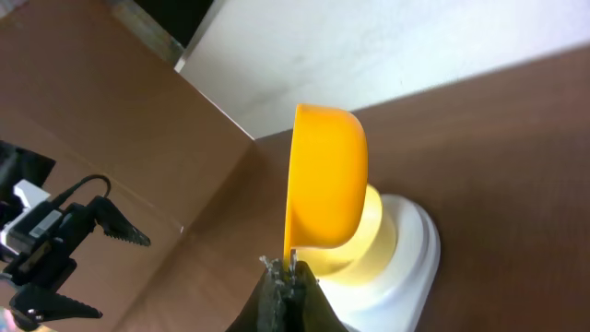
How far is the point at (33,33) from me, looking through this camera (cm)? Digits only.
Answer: 86
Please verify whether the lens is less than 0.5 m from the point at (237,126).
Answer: nope
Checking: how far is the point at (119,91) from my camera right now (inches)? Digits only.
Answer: 38
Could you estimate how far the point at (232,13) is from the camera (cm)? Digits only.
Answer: 67
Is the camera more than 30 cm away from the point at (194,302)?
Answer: yep
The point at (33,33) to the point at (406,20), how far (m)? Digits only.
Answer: 1.02
